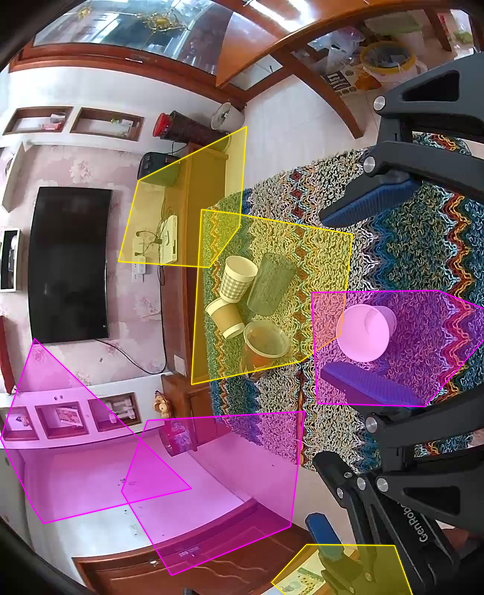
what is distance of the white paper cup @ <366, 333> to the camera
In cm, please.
32.2
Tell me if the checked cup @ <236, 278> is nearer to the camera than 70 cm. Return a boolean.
true
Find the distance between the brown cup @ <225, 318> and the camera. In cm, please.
50.2
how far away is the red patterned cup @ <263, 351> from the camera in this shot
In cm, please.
42.4
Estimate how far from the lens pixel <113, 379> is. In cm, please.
136.7
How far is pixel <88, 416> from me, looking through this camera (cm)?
109.8
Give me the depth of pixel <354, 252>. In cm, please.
34.3
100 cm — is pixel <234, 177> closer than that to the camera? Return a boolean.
false
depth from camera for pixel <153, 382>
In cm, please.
151.5
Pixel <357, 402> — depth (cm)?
8.2
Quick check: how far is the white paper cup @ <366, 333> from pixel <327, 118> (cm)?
130.2
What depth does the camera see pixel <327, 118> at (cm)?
100.9
